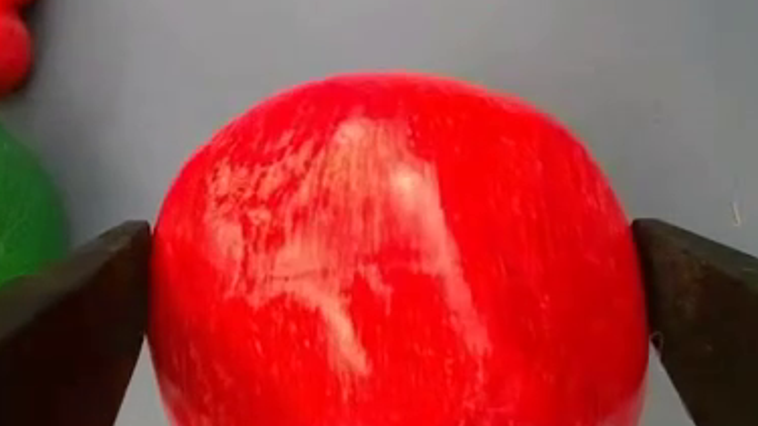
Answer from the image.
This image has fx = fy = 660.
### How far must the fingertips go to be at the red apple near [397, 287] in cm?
about 2.9 cm

